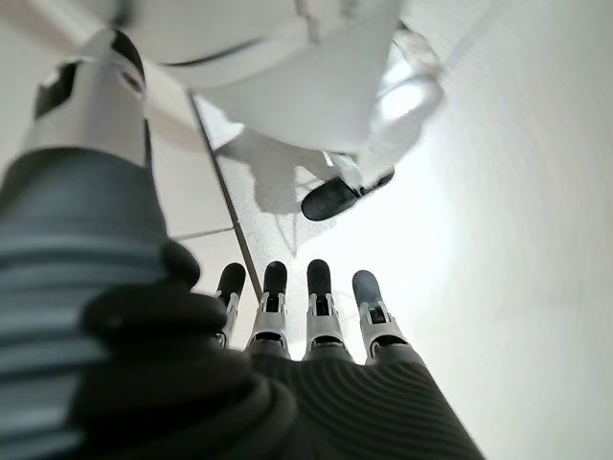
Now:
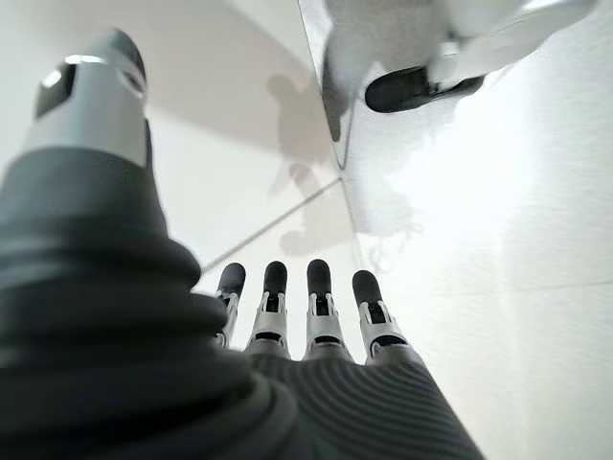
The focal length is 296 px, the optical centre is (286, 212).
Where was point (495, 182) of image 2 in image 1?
[372, 227]
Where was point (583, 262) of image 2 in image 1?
[462, 295]
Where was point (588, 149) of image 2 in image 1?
[436, 191]
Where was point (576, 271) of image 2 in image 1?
[458, 306]
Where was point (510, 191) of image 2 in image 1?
[386, 233]
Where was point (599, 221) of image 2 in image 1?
[463, 255]
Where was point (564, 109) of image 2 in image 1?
[410, 161]
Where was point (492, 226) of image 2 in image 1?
[379, 269]
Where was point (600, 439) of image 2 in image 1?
out of view
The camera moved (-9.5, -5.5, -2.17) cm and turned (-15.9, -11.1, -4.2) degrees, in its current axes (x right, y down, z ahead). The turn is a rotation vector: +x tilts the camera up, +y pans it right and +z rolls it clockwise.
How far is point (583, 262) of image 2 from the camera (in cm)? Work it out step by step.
Same point in image 1: (462, 295)
Lens distortion: too large to triangulate
Depth ~ 51.6 cm
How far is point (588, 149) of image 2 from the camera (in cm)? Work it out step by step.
Same point in image 1: (436, 191)
Lens distortion: too large to triangulate
Depth ~ 47.9 cm
